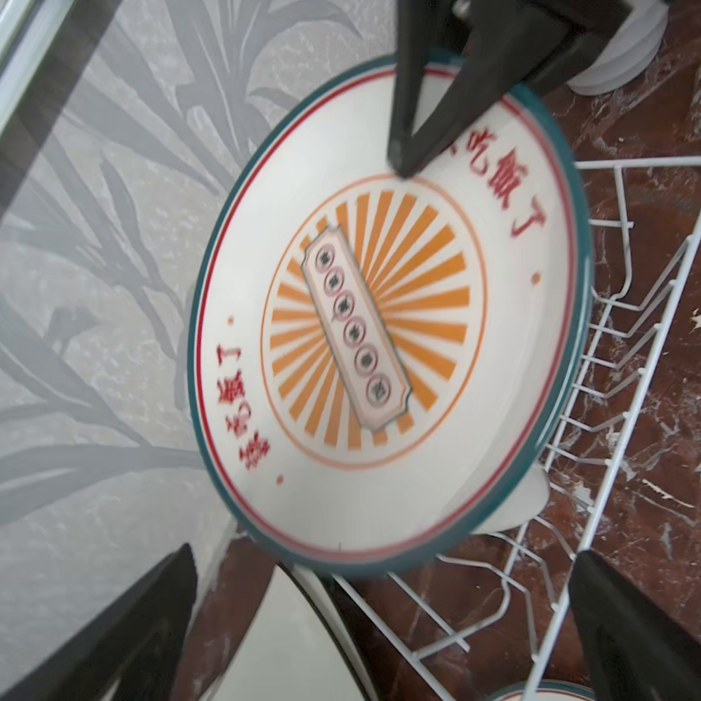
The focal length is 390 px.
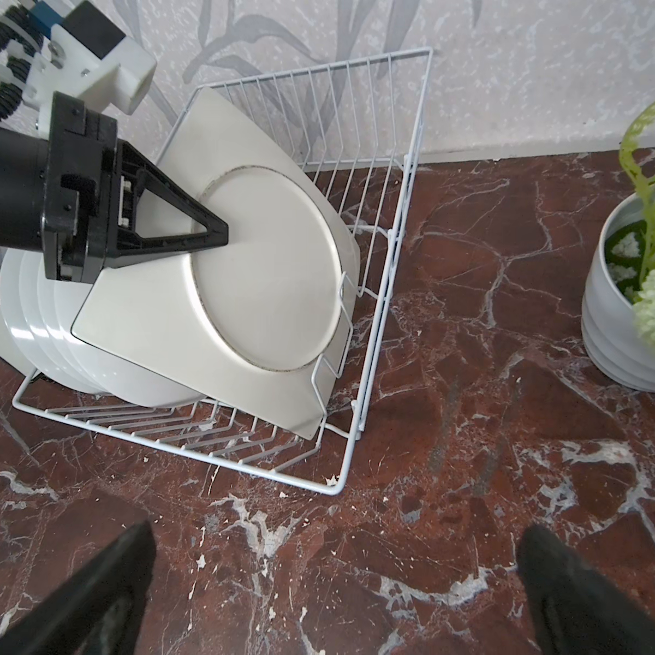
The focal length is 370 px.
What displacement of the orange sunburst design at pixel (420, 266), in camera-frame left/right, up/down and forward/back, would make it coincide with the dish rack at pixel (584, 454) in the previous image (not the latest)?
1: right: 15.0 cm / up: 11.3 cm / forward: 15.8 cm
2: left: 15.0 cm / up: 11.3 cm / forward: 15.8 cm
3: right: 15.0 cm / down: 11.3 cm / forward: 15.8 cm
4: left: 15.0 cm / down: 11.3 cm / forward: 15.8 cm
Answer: 3
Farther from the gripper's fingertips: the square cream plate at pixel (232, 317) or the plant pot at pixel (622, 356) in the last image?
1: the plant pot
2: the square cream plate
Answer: 1
